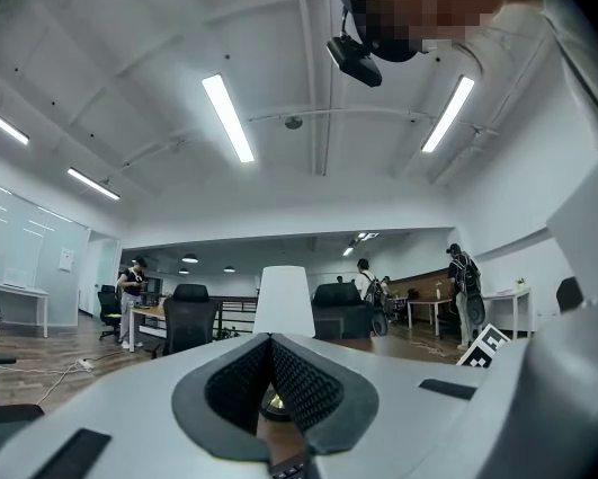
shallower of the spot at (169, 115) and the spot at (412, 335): the spot at (169, 115)
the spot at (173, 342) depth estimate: 3.7ft
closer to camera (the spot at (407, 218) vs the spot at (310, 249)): the spot at (407, 218)
